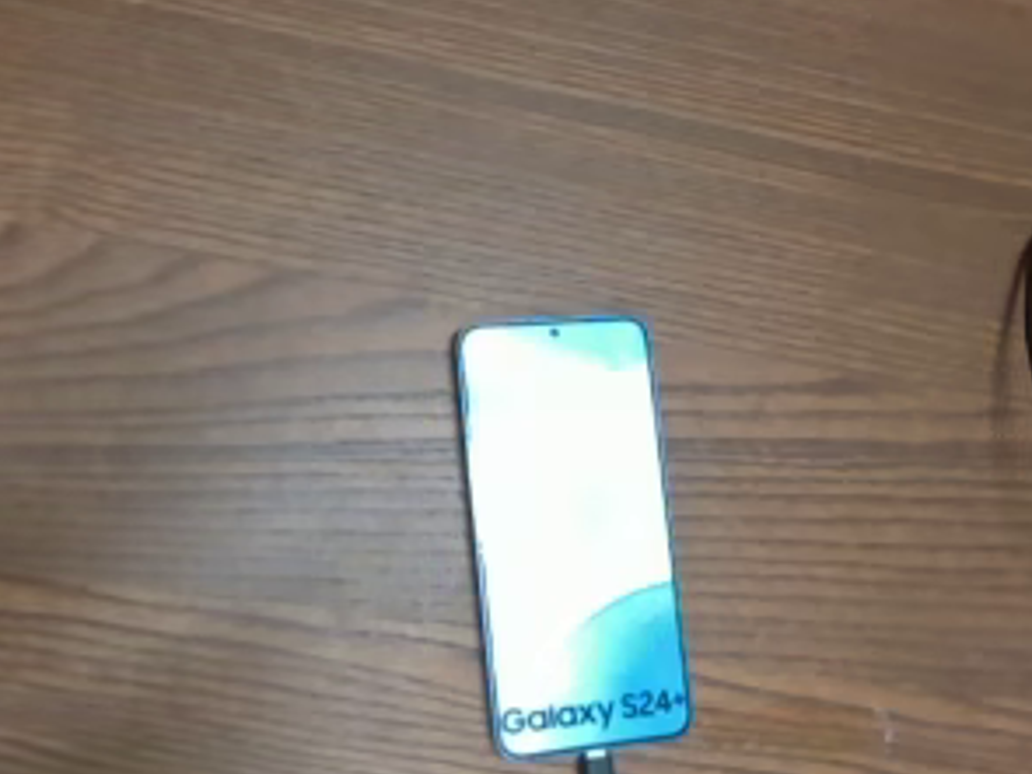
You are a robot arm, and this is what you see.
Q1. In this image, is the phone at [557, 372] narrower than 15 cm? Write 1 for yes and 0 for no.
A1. 1

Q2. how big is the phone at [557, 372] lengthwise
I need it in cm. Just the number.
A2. 15.7

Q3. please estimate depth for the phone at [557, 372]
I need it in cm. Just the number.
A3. 42.2

